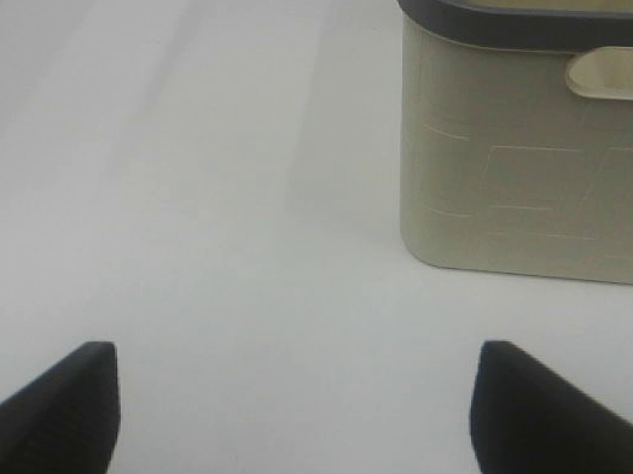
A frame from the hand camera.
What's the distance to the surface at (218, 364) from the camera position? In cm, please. approx. 39.3 cm
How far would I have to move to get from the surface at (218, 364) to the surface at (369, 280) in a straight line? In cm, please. approx. 12.1 cm
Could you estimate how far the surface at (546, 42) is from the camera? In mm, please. approx. 267 mm
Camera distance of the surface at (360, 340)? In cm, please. approx. 40.2 cm
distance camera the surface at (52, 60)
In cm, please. approx. 60.7 cm
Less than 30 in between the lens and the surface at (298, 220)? yes
